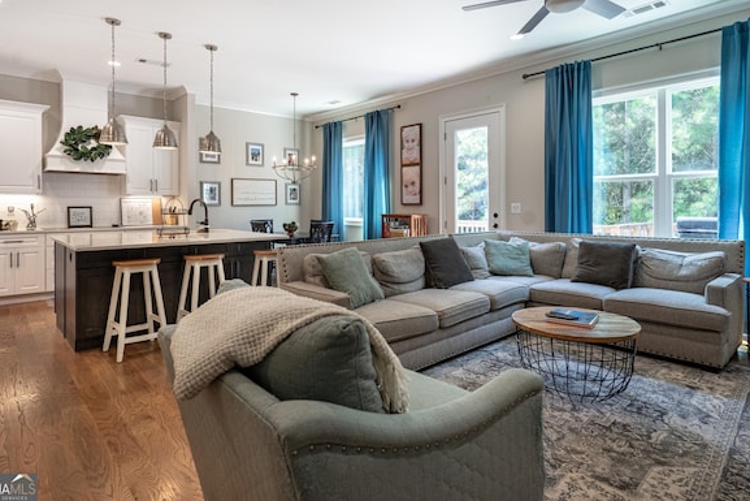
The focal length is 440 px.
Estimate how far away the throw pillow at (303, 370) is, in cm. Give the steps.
Endpoints: (240, 369), (379, 388)
True size ~ 31.9 cm
Size in pixels = sqrt((379 - 240)**2 + (388 - 369)**2) = 140 px
Depth = focal length * true size / size in pixels = 440 * 31.9 / 140 = 100.3 cm
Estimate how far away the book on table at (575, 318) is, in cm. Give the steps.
Endpoints: (545, 314), (598, 321)
True size ~ 33.3 cm
Size in pixels = sqrt((598 - 545)**2 + (321 - 314)**2) = 53 px
Depth = focal length * true size / size in pixels = 440 * 33.3 / 53 = 276.5 cm
